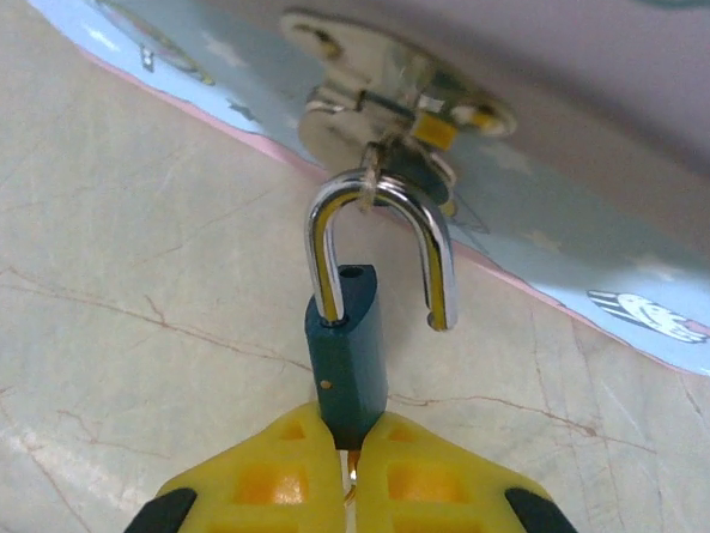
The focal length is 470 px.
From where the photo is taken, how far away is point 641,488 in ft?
0.335

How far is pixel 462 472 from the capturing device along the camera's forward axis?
2.72 inches

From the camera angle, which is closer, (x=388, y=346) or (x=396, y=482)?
(x=396, y=482)

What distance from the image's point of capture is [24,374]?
10.2cm

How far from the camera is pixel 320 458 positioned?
0.239 feet

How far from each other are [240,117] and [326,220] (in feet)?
0.129

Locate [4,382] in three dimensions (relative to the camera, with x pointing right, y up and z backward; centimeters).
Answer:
(-7.8, -2.6, -10.2)

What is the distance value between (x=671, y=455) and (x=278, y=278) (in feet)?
0.306

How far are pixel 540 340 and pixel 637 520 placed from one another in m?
0.043

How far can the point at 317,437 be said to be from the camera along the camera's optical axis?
7.9cm

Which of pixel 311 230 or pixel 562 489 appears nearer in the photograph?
pixel 311 230

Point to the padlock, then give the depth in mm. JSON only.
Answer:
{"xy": [347, 344], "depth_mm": 76}

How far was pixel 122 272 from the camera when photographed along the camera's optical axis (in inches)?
4.10

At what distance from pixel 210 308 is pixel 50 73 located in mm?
68

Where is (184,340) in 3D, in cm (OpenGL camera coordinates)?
(-3.8, -1.6, -10.3)

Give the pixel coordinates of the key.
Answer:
(351,484)

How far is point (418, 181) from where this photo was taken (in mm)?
69

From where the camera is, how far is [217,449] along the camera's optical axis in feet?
0.332
